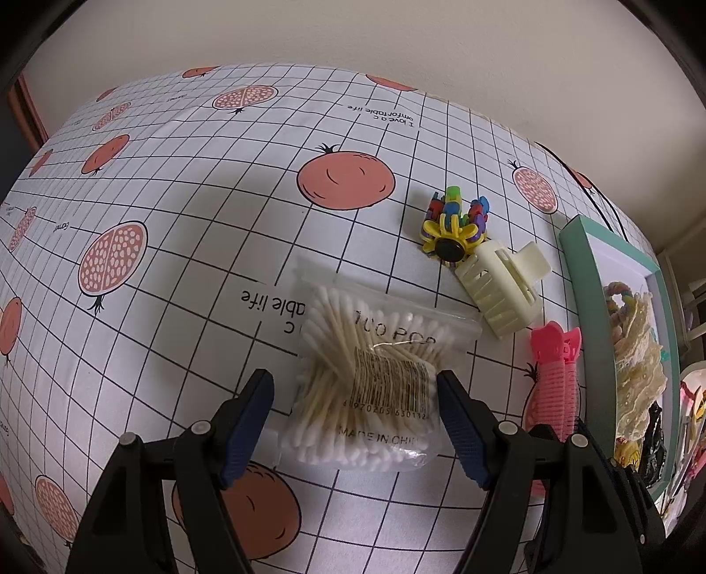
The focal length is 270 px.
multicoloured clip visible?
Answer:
Yes.
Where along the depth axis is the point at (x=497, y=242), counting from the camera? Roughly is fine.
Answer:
Its depth is about 14 centimetres.
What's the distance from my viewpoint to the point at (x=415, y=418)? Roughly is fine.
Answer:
I'd estimate 10 centimetres.
